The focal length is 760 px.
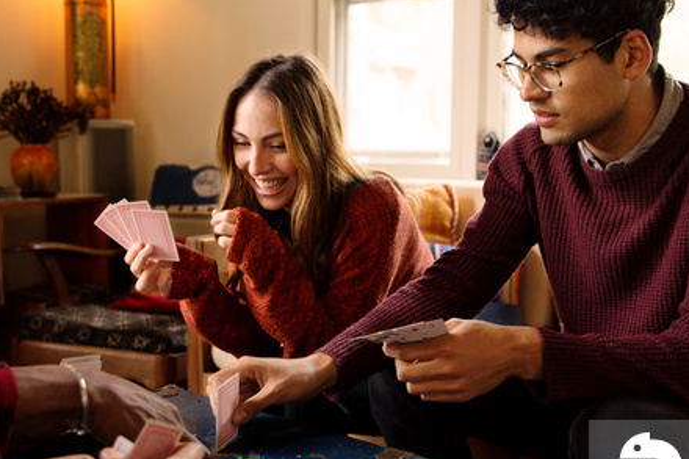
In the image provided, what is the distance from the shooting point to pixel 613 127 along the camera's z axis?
1.52m

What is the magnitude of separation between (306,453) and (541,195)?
2.63 ft

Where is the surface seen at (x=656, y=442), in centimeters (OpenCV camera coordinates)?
(51, 35, 123)

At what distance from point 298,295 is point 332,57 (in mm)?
1969

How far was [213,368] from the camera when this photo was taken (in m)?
2.68

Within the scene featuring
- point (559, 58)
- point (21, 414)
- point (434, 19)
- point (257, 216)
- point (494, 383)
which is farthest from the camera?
point (434, 19)

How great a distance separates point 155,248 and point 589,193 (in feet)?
3.18

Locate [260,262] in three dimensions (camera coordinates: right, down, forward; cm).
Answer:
(-20, 8, 179)

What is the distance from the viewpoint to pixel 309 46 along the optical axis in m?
3.53

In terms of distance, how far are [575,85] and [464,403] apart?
667 mm

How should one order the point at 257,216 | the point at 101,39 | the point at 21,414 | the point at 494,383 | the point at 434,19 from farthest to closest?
1. the point at 101,39
2. the point at 434,19
3. the point at 257,216
4. the point at 494,383
5. the point at 21,414

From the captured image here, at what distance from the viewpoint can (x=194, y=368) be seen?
2.56 metres

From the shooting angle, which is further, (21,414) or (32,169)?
(32,169)

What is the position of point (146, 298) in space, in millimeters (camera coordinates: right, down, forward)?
(-784, 273, 2997)

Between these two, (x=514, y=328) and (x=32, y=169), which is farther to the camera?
(x=32, y=169)

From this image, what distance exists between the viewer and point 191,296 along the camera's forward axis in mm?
1900

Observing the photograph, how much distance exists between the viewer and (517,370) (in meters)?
1.27

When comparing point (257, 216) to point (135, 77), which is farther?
point (135, 77)

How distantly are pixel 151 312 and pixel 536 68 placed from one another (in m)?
1.90

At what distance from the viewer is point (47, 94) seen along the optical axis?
3550 millimetres

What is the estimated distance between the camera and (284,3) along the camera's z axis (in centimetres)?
358

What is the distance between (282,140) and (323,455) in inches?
34.9

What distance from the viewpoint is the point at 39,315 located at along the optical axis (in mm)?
2845
